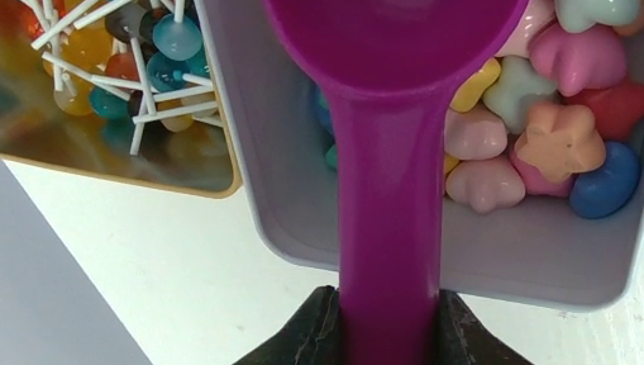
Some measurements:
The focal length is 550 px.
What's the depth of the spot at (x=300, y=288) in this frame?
10.1 in
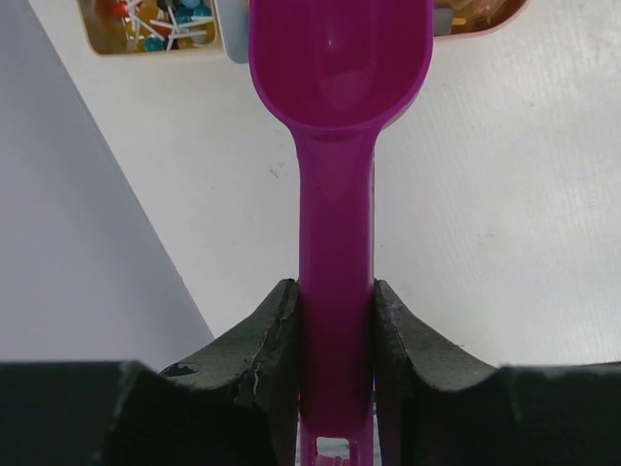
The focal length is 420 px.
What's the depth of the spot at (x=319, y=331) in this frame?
4.8 in
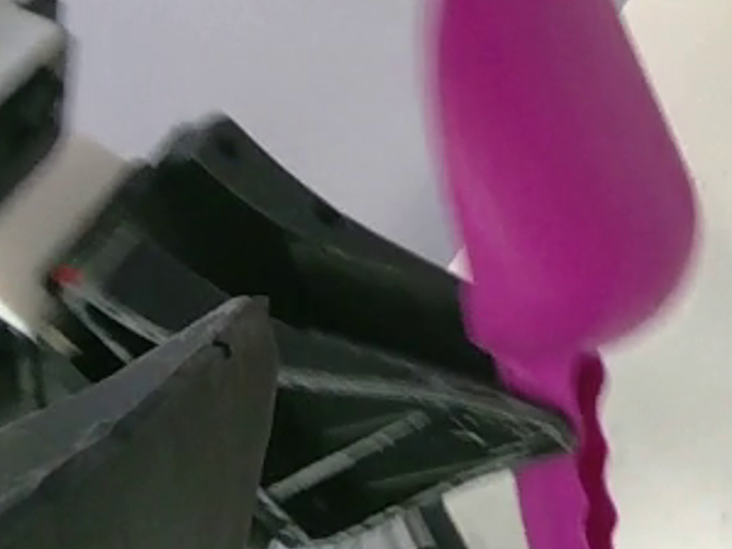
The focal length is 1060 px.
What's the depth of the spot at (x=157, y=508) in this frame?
4.0 in
